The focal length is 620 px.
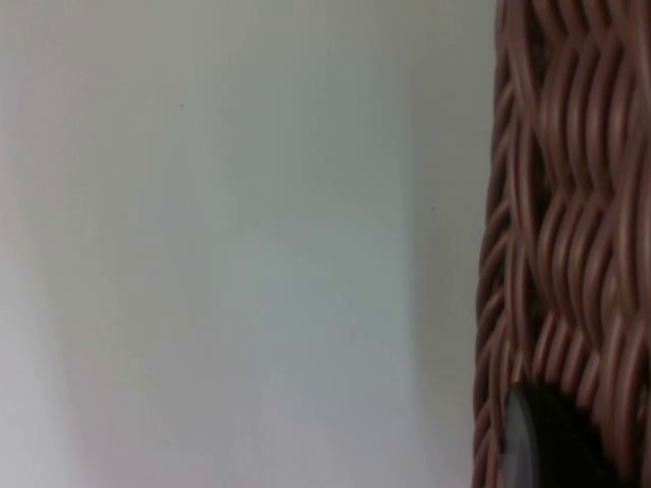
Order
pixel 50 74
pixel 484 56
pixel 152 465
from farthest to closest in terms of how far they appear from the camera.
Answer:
1. pixel 484 56
2. pixel 152 465
3. pixel 50 74

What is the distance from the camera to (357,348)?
280mm

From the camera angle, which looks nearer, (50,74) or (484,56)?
(50,74)

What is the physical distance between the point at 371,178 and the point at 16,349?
0.152 m

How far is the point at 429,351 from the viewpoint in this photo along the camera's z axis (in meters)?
0.296

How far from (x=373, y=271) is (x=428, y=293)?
32 mm

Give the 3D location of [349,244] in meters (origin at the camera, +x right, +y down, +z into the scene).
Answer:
(0.009, -0.005, 0.270)

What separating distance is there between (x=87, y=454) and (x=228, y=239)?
97 mm

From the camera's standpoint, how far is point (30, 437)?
0.228m

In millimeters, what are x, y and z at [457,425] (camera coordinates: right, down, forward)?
(63, 84, 309)

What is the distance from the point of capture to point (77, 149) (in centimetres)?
22.1

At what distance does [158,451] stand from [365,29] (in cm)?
19.0

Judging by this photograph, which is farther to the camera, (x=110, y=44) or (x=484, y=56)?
(x=484, y=56)

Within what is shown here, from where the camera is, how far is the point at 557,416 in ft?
0.405

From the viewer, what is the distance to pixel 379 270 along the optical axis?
27.9cm

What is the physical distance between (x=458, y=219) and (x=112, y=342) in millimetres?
161

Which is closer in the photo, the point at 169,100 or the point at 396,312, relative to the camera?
the point at 169,100

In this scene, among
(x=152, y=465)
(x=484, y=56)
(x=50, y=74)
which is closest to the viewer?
(x=50, y=74)

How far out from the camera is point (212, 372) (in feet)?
0.831

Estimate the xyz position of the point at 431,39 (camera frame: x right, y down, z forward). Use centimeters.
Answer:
(4.4, -9.3, 27.1)

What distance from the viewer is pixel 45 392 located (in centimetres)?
22.8

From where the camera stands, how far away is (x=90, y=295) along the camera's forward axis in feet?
0.754

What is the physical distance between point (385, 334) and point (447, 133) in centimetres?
9.5
